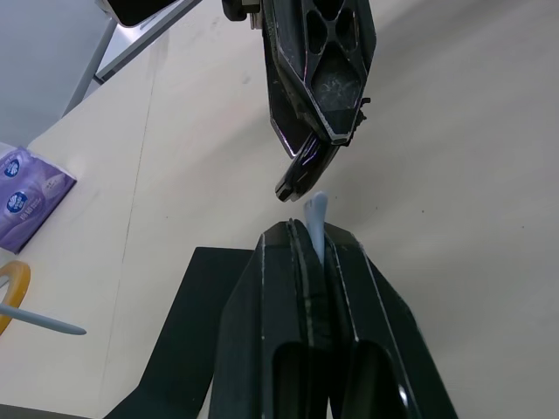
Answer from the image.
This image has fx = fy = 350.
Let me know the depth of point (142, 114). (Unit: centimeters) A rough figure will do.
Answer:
46 centimeters.
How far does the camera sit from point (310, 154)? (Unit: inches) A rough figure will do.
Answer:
4 inches.
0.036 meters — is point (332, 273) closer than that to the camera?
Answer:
No.
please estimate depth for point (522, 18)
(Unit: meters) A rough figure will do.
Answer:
0.19 meters.
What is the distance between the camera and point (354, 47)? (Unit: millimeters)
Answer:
90 millimeters.
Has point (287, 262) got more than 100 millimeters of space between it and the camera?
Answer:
No.
